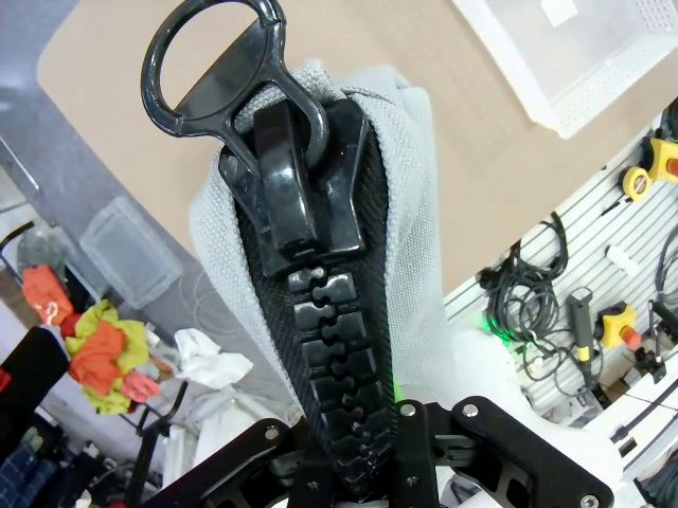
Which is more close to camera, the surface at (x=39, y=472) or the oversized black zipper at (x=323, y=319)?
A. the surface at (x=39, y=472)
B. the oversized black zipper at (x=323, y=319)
B
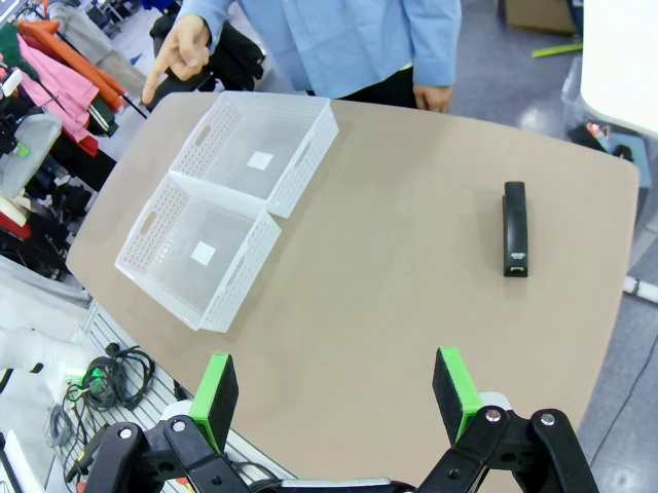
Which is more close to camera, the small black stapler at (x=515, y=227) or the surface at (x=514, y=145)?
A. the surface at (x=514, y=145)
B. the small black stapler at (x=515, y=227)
B
